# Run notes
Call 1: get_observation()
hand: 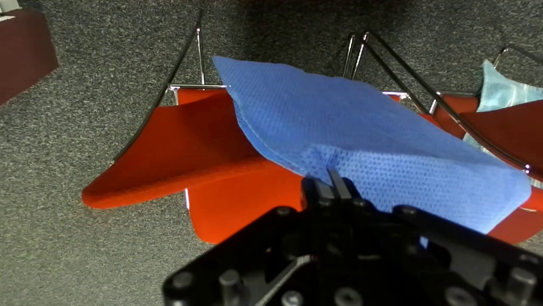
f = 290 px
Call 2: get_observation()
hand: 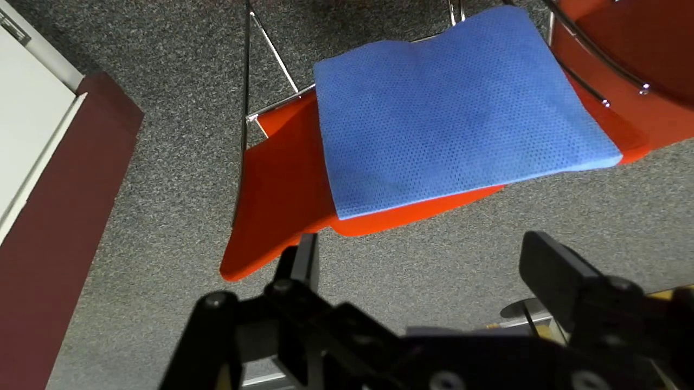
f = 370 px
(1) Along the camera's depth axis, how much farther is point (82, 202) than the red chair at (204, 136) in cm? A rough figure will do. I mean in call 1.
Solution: 93 centimeters
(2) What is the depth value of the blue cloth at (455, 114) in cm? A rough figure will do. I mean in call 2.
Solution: 34 centimeters
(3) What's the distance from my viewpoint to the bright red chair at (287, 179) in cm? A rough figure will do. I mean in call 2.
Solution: 47 centimeters
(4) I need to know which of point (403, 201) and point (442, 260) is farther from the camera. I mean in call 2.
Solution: point (442, 260)
